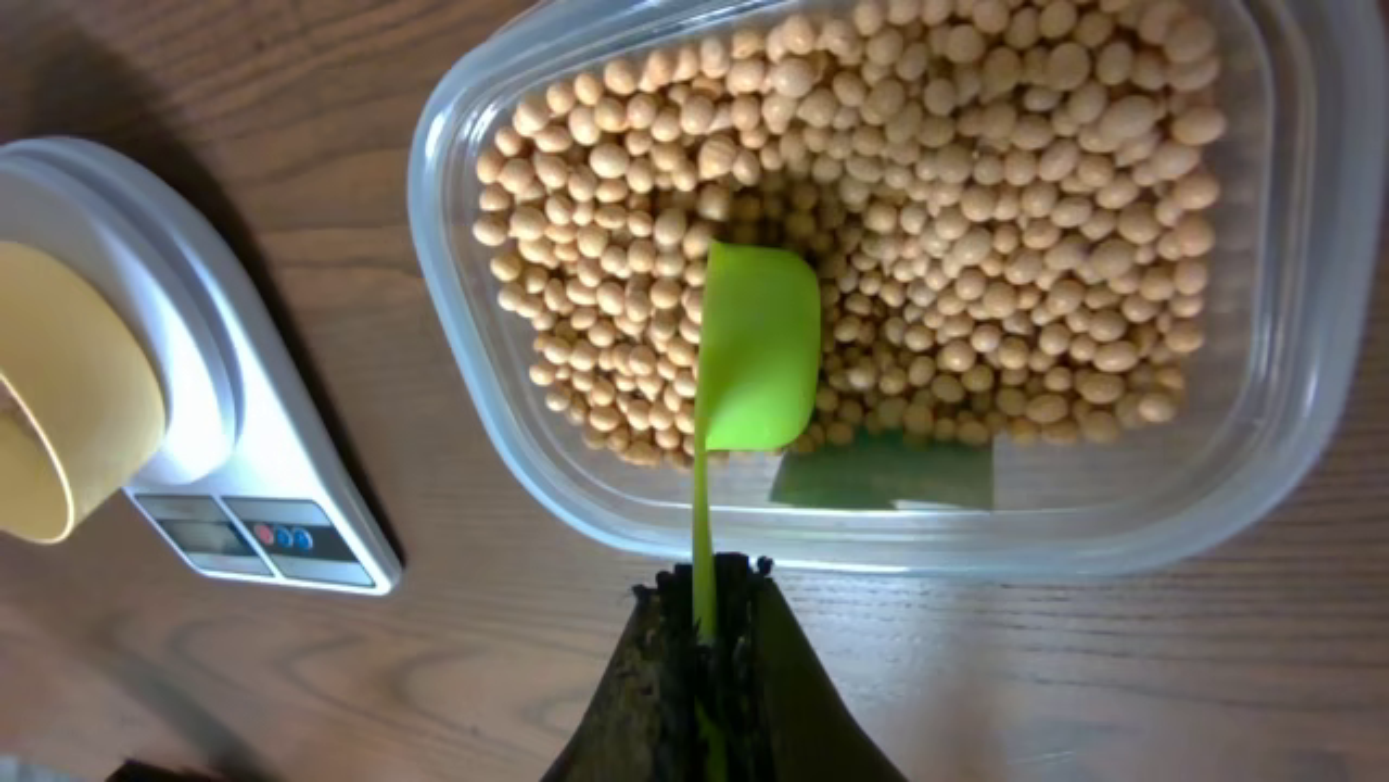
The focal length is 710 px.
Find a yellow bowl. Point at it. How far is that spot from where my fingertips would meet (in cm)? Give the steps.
Where the fingertips would meet: at (686, 646), depth ≈ 9.5 cm
Yellow bowl: at (83, 411), depth ≈ 24.0 cm
Forward = object depth − fingertip depth = 24.0 − 9.5 = 14.5 cm
Right of the fingertips ≈ -20.8 cm
Down from the fingertips ≈ -2.6 cm
Total distance = √(forward² + right² + down²) = √(14.5² + (-20.8)² + (-2.6)²) = 25.5 cm
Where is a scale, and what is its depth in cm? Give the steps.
Location: (244, 492)
Edges: (58, 140), (294, 586)
Span in pixels = √((294 − 58)² + (586 − 140)²) = 505 px
Physical span ≈ 21.7 cm
Distance = focal length × physical span / span in pixels = 710 × 21.7 / 505 = 30.5 cm
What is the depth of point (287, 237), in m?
0.267
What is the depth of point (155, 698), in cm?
54.7
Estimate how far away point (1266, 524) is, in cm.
18.6
